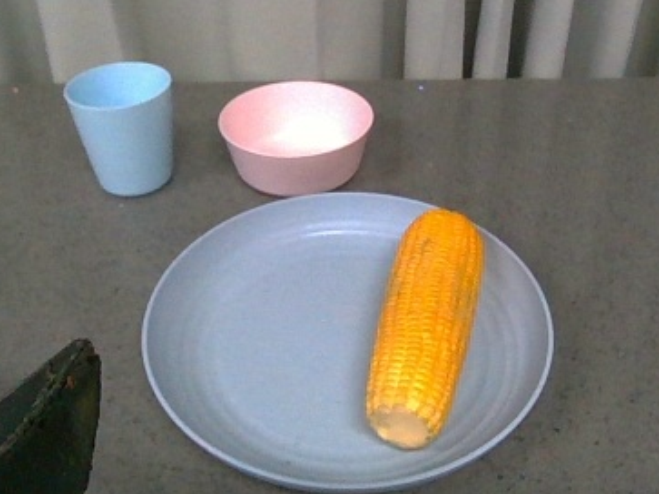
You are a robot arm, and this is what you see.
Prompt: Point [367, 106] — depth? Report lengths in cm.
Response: 56.9 centimeters

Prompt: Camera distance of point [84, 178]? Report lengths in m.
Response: 0.575 meters

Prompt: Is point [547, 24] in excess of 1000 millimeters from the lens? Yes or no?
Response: no

